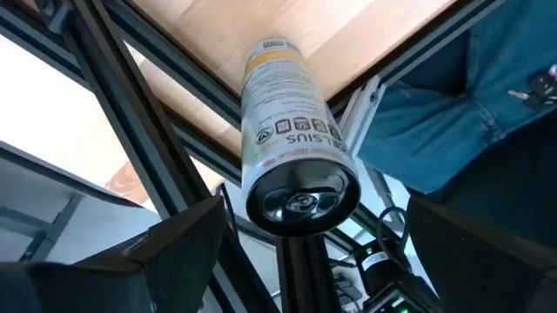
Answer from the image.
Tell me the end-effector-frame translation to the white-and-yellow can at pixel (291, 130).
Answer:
0.2 in to the left, then 0.9 in up, then 1.3 in forward
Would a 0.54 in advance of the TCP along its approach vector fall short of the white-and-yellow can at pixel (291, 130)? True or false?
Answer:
True
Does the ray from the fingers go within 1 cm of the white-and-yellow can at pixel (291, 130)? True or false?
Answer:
False
